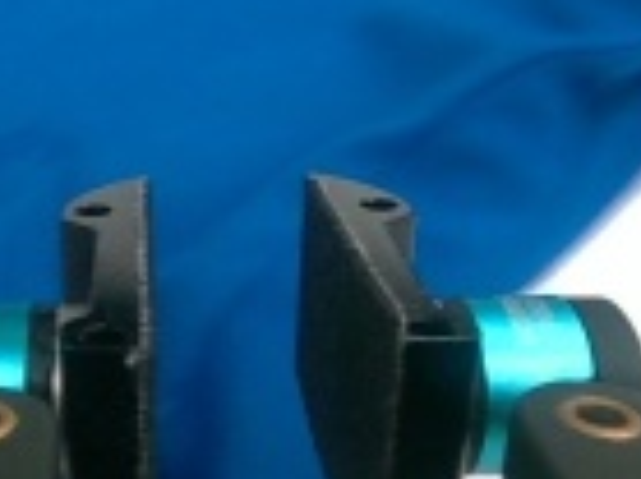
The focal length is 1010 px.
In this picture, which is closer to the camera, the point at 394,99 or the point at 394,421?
the point at 394,421

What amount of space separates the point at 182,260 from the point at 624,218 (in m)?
0.08

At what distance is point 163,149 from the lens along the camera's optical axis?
0.641 feet

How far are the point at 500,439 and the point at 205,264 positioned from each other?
0.334 ft

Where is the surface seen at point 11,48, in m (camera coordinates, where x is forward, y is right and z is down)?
(0.216, -0.069, -0.043)

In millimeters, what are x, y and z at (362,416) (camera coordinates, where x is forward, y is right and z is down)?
(92, 3, 16)

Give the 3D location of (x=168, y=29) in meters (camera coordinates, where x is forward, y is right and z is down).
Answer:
(0.219, -0.034, -0.046)

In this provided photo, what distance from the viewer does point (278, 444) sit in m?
0.15

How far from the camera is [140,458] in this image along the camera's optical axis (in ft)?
0.27

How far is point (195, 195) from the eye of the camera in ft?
0.62

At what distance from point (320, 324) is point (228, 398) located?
61 mm

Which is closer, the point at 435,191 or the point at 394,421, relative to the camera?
the point at 394,421

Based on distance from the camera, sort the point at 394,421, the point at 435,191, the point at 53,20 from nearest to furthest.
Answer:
the point at 394,421
the point at 435,191
the point at 53,20

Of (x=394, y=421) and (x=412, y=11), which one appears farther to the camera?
(x=412, y=11)

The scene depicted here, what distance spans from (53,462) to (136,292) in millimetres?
25

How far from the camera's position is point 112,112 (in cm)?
20.2

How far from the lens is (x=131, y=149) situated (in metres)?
0.20

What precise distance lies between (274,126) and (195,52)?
0.095ft

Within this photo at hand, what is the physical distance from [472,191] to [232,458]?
0.07 metres

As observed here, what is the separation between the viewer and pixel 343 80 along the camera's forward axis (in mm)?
205

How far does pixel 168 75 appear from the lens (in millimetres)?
209

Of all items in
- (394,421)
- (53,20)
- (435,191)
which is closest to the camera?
(394,421)

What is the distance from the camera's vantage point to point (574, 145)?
19.8 centimetres
